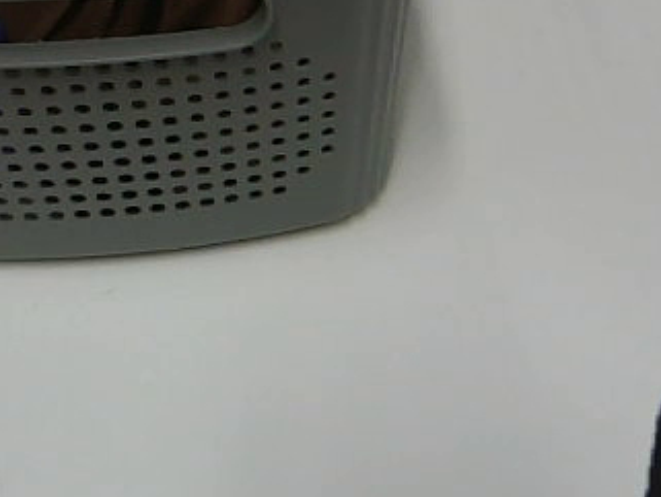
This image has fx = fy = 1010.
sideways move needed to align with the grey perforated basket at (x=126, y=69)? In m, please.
0.062 meters left
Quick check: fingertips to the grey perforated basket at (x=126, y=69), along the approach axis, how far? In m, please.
about 0.245 meters
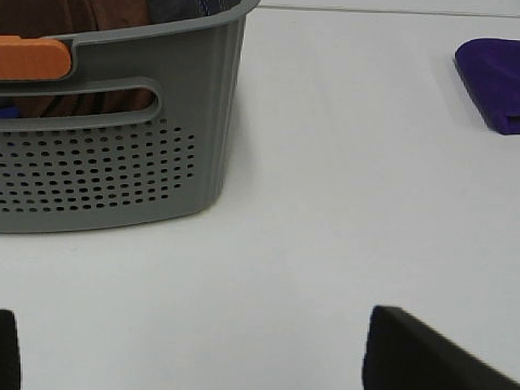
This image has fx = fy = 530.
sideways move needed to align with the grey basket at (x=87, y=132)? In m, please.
0.065 meters left
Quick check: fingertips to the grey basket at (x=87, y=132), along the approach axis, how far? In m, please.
about 0.246 meters
